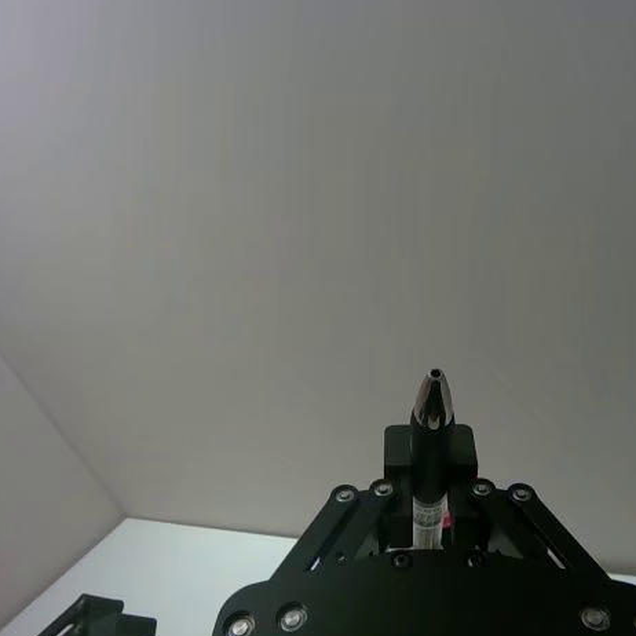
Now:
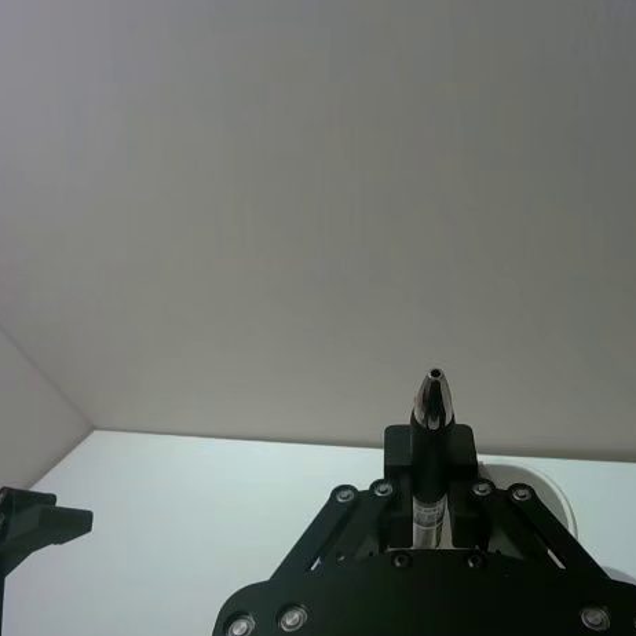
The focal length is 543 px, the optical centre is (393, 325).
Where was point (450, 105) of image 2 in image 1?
[464, 258]
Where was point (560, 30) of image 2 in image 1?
[553, 209]
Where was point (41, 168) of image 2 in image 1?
[108, 285]
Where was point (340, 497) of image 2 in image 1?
on the gripper
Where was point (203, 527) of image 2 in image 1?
hidden
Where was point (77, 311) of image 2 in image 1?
[124, 407]
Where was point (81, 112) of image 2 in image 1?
[150, 243]
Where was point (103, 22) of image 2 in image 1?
[177, 179]
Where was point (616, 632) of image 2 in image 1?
on the gripper
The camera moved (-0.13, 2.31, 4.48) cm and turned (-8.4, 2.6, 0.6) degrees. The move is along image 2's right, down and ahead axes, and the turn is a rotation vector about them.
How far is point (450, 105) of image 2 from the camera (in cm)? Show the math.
Same point in image 1: (464, 258)
Lens distortion: small
Without the rotation = (464, 258) rotated by (8.4, -2.6, -0.6) degrees = (440, 175)
Disparity in y = 175 − 105 = 70 px
Pixels from centre = 175 − 325 = -150 px
Depth = (focal length × move down − pixels from centre × move ahead) ÷ disparity = (543 × 2.31 − (-150) × 4.48) ÷ 70 = (1254.33 − (-672)) ÷ 70 = 1926.33 ÷ 70 = 27.5 cm
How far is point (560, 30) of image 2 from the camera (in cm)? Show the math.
Same point in image 1: (553, 209)
Lens distortion: small
Without the rotation = (553, 209) rotated by (8.4, -2.6, -0.6) degrees = (531, 123)
Disparity in y = 123 − 30 = 93 px
Pixels from centre = 123 − 325 = -202 px
Depth = (focal length × move down − pixels from centre × move ahead) ÷ disparity = (543 × 2.31 − (-202) × 4.48) ÷ 93 = (1254.33 − (-904.96)) ÷ 93 = 2159.29 ÷ 93 = 23.2 cm
